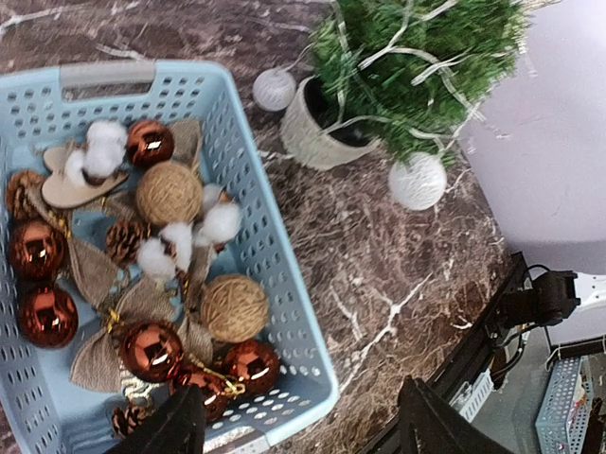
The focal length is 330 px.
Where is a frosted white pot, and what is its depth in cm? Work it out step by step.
Position in the image: (312, 147)
Opposite edges: (290, 105), (348, 161)
Size in pixels = √((348 - 290)² + (161 - 105)²) = 81 px
True size ≈ 9.1 cm
Depth = focal length · true size / size in pixels = 330 · 9.1 / 81 = 37.1 cm
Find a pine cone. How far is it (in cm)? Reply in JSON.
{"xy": [20, 207], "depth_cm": 18.4}
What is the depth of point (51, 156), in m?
0.218
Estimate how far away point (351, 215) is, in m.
0.392
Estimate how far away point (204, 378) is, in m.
0.214
